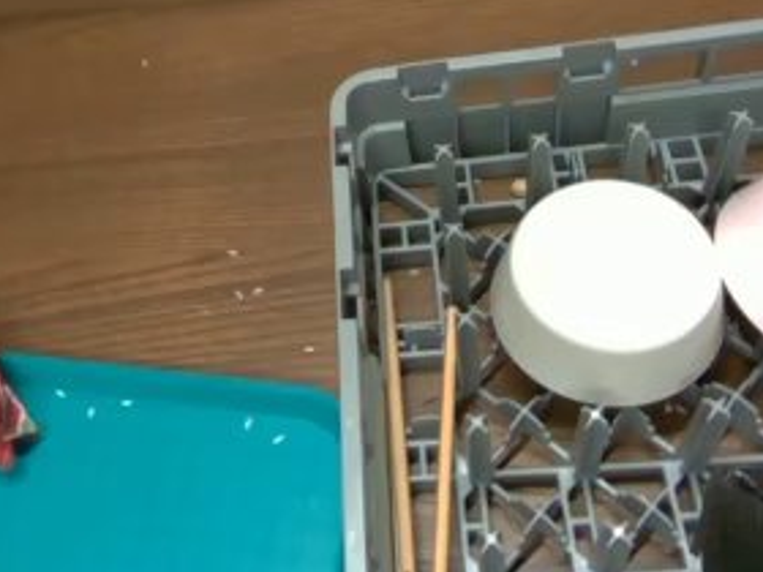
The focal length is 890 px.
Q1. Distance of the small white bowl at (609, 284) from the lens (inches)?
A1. 16.8

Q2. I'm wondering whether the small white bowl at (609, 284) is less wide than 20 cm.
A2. Yep

